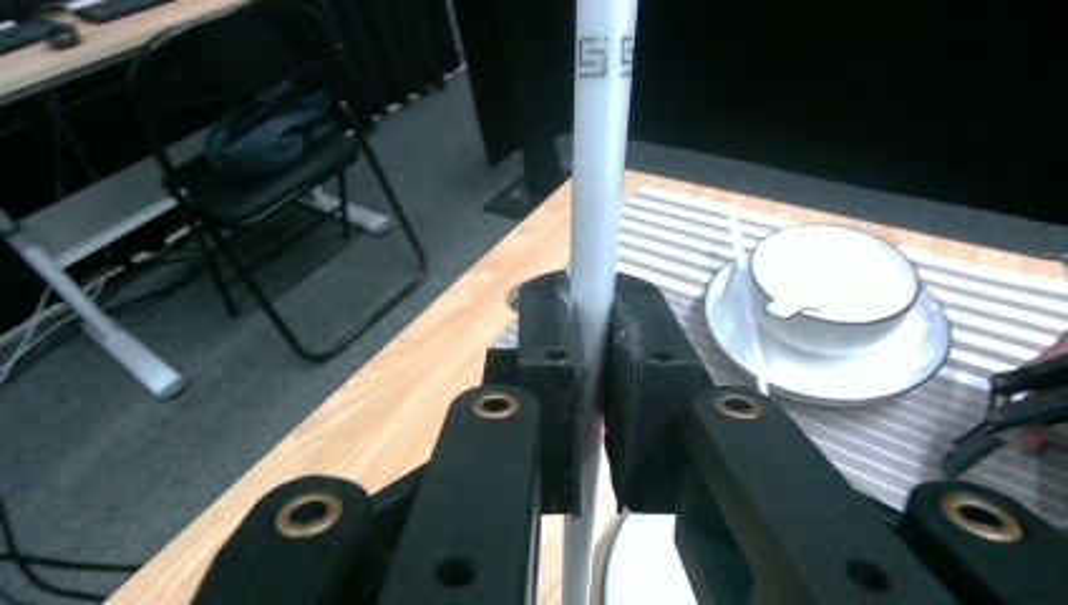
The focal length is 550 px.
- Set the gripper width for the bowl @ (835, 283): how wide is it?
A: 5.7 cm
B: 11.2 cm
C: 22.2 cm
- B
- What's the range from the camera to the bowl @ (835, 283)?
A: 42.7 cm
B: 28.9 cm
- A
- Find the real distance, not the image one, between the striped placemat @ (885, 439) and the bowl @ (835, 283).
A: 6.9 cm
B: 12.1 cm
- B
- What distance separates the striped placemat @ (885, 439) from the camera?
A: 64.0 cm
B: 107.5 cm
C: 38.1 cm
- C
